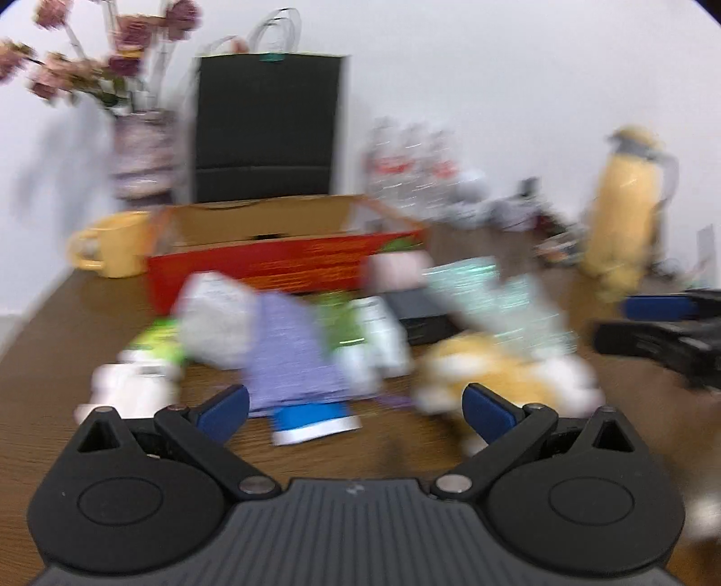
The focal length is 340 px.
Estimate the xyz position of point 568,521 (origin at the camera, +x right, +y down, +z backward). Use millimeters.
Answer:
(37, 38, -41)

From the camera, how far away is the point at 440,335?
11.39 inches

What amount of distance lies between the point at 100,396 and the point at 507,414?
8.81 inches

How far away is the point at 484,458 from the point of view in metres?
0.07

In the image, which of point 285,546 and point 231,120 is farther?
point 231,120

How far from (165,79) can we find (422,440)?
0.69 meters

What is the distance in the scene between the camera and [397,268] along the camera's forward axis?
323 mm

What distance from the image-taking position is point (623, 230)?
1.396 feet

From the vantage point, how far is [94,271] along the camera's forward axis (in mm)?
392

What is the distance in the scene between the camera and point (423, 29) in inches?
20.86

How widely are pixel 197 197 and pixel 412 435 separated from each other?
1.595 feet

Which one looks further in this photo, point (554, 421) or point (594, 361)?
point (594, 361)

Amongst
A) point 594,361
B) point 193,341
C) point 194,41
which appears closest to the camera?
point 193,341

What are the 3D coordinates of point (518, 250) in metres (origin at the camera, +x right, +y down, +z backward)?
(0.306, -0.102, -0.588)

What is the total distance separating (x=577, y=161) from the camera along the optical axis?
785 mm

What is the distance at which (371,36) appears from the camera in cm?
51.9

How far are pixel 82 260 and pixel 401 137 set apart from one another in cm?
62.9

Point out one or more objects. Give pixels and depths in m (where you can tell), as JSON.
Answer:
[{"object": "red cardboard box", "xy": [280, 263], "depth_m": 0.315}, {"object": "purple-and-blue packet", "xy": [292, 356], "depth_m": 0.227}, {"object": "shiny greenish bag", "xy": [496, 298]}, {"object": "yellow mug", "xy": [112, 245], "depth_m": 0.362}, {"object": "black paper bag", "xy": [268, 125], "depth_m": 0.468}, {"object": "orange-and-white plush toy", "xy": [491, 373]}]
